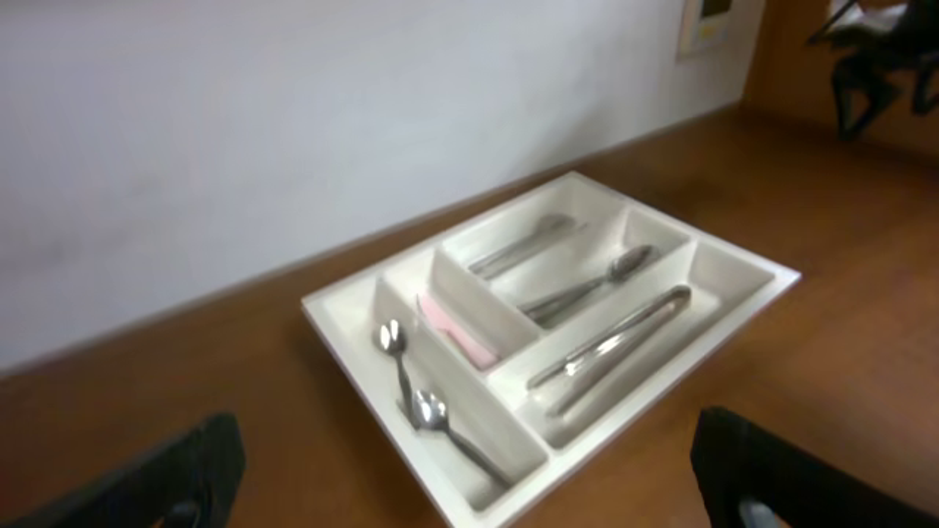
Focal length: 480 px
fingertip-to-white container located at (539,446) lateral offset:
2 inches to the right
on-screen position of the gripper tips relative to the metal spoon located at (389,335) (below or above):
below
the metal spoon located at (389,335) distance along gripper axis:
15 inches
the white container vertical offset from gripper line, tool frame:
9 inches down
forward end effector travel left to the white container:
8 inches
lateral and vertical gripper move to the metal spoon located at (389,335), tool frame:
4 inches to the left and 9 inches down
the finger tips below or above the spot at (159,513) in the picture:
above
